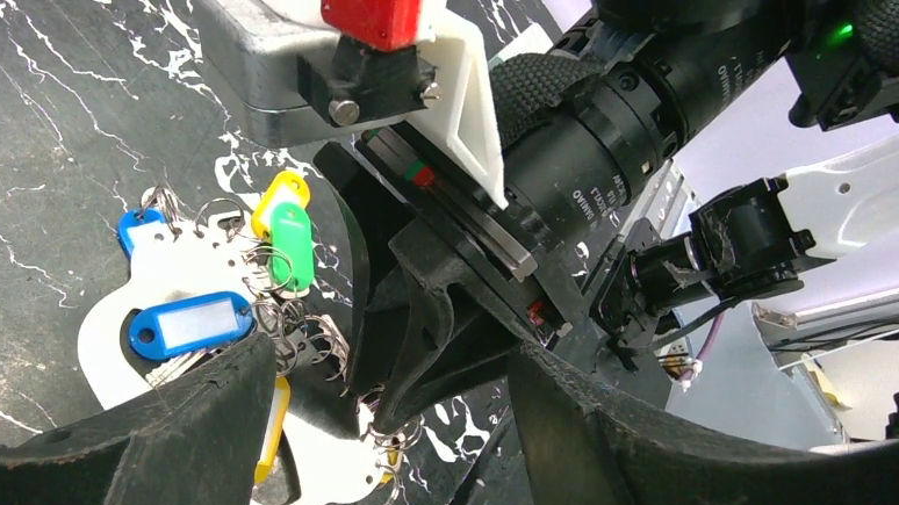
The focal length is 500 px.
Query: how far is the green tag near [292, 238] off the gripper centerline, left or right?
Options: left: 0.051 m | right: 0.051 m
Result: left: 0.051 m
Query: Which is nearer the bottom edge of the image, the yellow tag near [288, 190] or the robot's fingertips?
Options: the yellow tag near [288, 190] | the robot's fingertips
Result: the robot's fingertips
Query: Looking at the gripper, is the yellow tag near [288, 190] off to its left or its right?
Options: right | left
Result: left
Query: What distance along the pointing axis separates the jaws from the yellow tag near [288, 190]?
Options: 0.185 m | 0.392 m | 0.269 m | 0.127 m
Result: 0.127 m
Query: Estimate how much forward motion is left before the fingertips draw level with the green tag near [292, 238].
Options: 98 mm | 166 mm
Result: 98 mm
